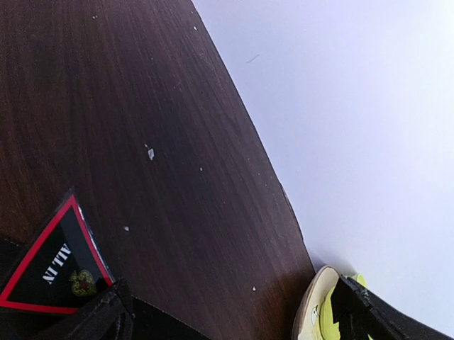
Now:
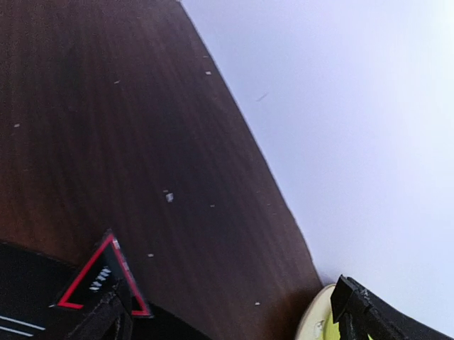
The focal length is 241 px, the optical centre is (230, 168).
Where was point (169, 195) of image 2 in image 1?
[150, 152]
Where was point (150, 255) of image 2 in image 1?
[126, 228]
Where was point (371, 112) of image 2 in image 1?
[373, 81]
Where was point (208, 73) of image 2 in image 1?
[194, 28]
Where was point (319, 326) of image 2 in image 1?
[315, 311]
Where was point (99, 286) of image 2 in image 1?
[56, 274]
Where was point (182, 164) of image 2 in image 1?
[166, 117]
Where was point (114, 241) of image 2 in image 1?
[76, 208]
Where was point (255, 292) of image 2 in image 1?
[250, 275]
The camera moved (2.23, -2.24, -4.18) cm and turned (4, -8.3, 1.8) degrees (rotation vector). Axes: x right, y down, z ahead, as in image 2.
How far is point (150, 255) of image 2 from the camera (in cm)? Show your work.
Match in image 1: (126, 228)
Lens distortion: too large to triangulate
Estimated depth ≈ 16.9 cm
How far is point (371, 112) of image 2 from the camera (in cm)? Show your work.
Match in image 1: (373, 81)
Lens distortion: too large to triangulate
Estimated depth ≈ 25.2 cm
